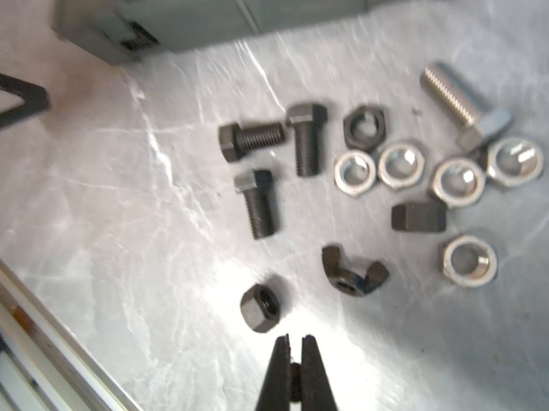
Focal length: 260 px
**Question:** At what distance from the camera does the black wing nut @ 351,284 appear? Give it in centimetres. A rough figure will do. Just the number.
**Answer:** 14

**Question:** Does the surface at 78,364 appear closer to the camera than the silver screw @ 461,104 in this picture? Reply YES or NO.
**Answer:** NO.

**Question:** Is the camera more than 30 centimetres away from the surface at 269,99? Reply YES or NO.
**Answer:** NO.

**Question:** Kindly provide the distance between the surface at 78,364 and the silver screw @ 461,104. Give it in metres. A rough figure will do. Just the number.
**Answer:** 0.35

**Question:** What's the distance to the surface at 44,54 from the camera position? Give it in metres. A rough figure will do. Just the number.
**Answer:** 0.29

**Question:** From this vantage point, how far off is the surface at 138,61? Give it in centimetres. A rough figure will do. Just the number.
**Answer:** 24

